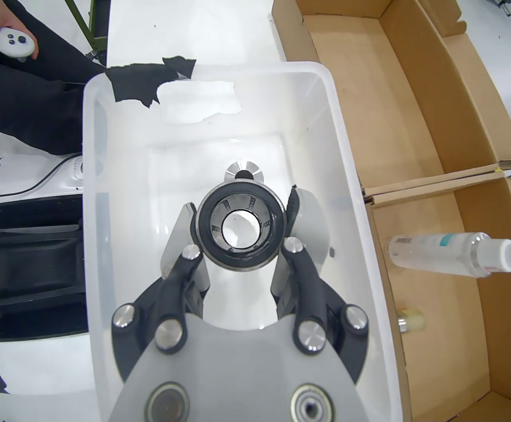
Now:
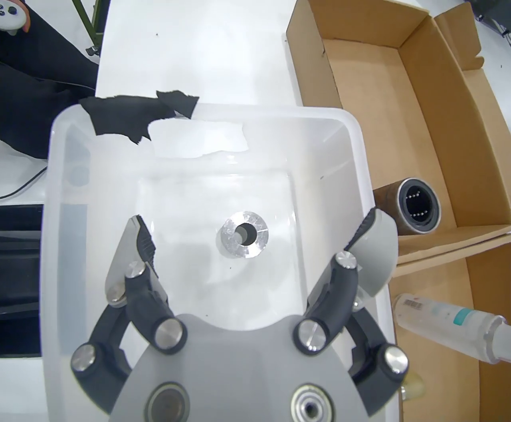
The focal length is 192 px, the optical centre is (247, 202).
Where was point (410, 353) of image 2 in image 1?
[409, 290]
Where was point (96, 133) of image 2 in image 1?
[116, 100]
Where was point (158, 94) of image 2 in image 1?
[164, 60]
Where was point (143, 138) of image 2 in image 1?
[153, 101]
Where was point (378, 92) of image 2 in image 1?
[361, 58]
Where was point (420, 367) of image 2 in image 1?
[419, 306]
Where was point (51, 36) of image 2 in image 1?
[55, 40]
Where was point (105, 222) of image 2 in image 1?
[125, 187]
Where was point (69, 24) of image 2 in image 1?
[67, 32]
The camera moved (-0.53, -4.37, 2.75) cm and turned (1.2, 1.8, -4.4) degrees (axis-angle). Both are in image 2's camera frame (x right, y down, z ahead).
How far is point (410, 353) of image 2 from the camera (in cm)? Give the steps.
In image 1: (409, 290)
Lens distortion: too large to triangulate
Depth ≈ 20.1 cm
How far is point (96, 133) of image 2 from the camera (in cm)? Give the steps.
In image 1: (116, 100)
Lens distortion: small
With the camera's turn undone = (116, 100) rotated by (-1.2, -1.8, 4.4) degrees = (117, 93)
Shift in y = 93 − 133 = -40 px
Pixels from centre = 93 − 202 = -109 px
Depth = (focal length × move down − pixels from centre × move ahead) ÷ shift = (192 × (-4.37) − (-109) × 2.75) ÷ (-40) = (-839.04 − (-299.75)) ÷ (-40) = -539.29 ÷ (-40) = 13.5 cm
